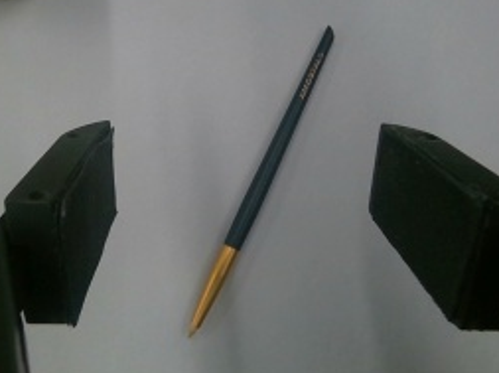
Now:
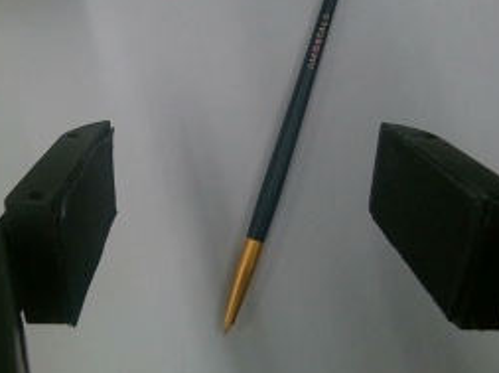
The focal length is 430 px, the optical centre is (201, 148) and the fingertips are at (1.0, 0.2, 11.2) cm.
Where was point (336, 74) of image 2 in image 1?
[324, 105]
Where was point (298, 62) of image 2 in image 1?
[292, 89]
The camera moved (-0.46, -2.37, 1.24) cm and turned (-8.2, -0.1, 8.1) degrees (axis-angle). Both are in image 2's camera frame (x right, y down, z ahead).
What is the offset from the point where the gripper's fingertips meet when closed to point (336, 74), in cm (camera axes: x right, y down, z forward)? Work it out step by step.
In image 1: (324, 105)
Lens distortion: small
Corrected for the turn = (324, 105) rotated by (8.2, 0.1, -8.1) degrees = (316, 24)
Parallax in y = 24 - 74 = -50 px
Pixels from centre = 24 - 148 = -124 px
Depth = (focal length × move down - pixels from centre × move ahead) / parallax = (430 × (-2.37) - (-124) × 1.24) / (-50) = (-1019.1 - (-153.76)) / (-50) = -865.34 / (-50) = 17.3 cm
Right of the camera = (x - centre x) × depth / focal length = (336 - 201) × 17.3 / 430 = 5.4 cm
Down from the camera = (y - centre y) × depth / focal length = (74 - 148) × 17.3 / 430 = -3.0 cm
From the fingertips = (right, down, depth) - fingertips = (5.4, -3.0, 17.3) - (1.0, 0.2, 11.2) = (4.4, -3.2, 6.1) cm
Between the fingers? no
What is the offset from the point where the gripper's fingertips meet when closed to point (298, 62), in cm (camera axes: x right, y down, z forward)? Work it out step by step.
In image 1: (292, 89)
Lens distortion: small
Corrected for the turn = (292, 89) rotated by (8.2, 0.1, -8.1) degrees = (282, 12)
Parallax in y = 12 - 62 = -50 px
Pixels from centre = 12 - 148 = -136 px
Depth = (focal length × move down - pixels from centre × move ahead) / parallax = (430 × (-2.37) - (-136) × 1.24) / (-50) = (-1019.1 - (-168.64)) / (-50) = -850.46 / (-50) = 17.0 cm
Right of the camera = (x - centre x) × depth / focal length = (298 - 201) × 17.0 / 430 = 3.8 cm
Down from the camera = (y - centre y) × depth / focal length = (62 - 148) × 17.0 / 430 = -3.4 cm
From the fingertips = (right, down, depth) - fingertips = (3.8, -3.4, 17.0) - (1.0, 0.2, 11.2) = (2.8, -3.6, 5.8) cm
Between the fingers? no
